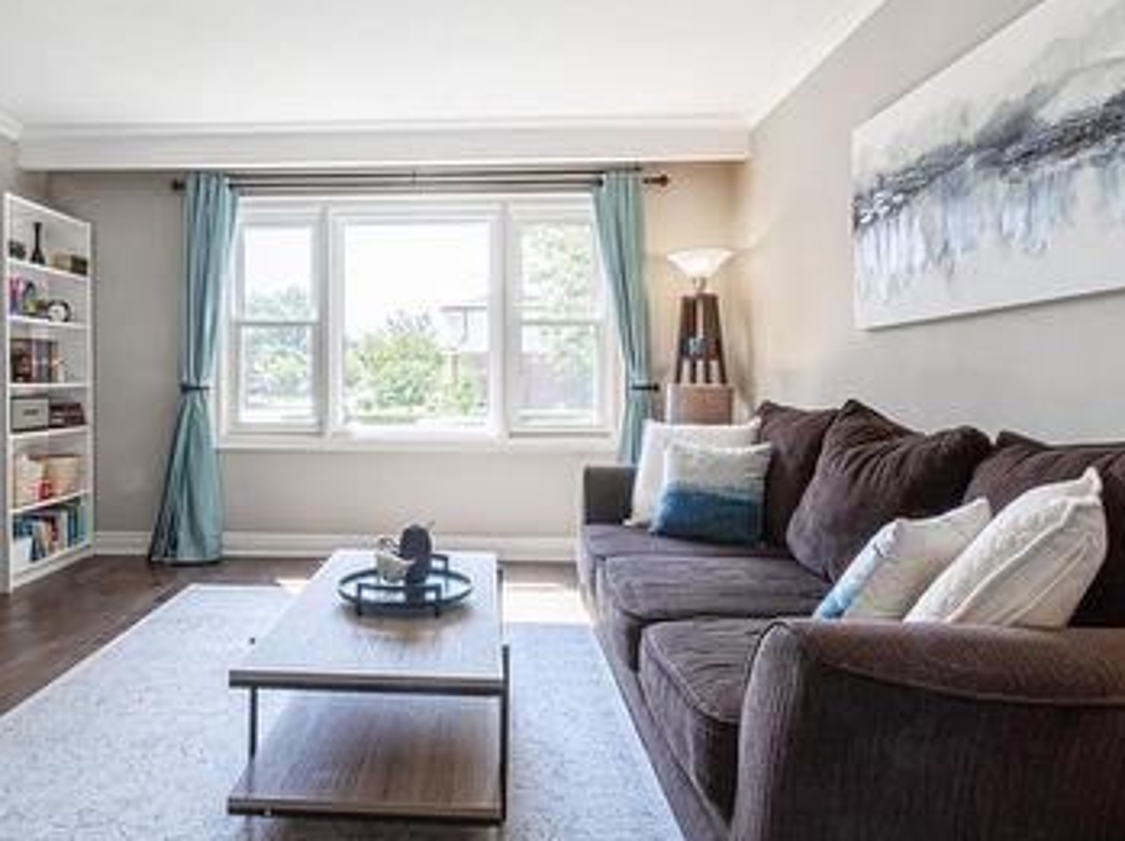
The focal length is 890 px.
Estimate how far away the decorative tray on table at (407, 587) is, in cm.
253.7
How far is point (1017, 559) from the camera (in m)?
1.433
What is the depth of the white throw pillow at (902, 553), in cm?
169.0
